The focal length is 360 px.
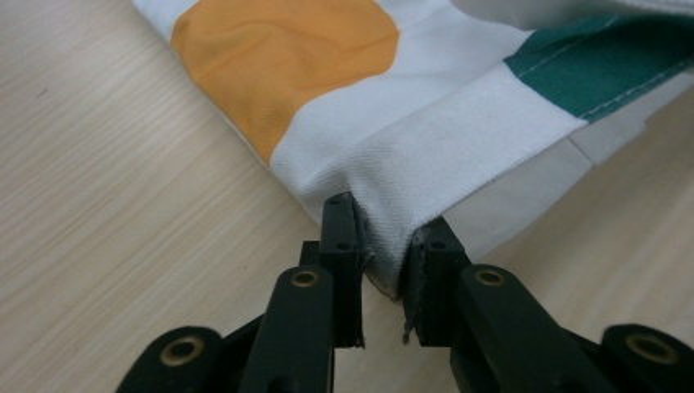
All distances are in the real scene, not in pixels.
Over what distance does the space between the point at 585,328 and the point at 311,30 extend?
196mm

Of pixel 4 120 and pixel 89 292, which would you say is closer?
pixel 89 292

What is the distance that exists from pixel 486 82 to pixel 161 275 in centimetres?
15.7

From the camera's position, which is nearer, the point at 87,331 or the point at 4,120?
the point at 87,331

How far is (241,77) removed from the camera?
179 millimetres

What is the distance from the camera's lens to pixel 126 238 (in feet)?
0.560

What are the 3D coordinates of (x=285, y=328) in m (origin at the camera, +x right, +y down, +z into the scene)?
(-0.010, 0.021, 0.057)

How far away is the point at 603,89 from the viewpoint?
0.112 meters

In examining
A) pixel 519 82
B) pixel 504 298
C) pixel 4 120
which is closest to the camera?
pixel 504 298

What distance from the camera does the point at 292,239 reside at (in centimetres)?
15.6

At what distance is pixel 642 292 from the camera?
0.409ft

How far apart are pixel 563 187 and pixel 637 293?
0.045 meters

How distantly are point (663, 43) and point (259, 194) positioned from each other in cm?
16.2

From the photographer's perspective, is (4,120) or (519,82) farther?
(4,120)

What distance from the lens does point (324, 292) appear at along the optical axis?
6.6 centimetres

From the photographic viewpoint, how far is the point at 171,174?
187 millimetres

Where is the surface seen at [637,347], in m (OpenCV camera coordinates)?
(0.045, 0.023, 0.055)

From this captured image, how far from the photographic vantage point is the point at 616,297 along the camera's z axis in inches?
4.94

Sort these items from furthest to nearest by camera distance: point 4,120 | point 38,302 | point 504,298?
point 4,120, point 38,302, point 504,298

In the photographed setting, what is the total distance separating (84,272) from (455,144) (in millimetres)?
174

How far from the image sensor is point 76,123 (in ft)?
0.712

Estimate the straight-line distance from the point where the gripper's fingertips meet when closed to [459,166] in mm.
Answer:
30

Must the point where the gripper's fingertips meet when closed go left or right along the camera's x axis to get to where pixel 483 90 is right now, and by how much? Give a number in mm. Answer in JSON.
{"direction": "right", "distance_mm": 38}

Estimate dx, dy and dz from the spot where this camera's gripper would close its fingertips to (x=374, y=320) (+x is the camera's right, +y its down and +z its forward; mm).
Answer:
(0, 39, 20)

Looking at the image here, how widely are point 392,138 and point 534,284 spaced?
7.7 centimetres

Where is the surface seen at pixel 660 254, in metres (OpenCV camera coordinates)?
(0.115, 0.021, 0.130)

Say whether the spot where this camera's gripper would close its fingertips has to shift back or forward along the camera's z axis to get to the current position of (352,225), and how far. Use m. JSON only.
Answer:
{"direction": "back", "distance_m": 0.025}
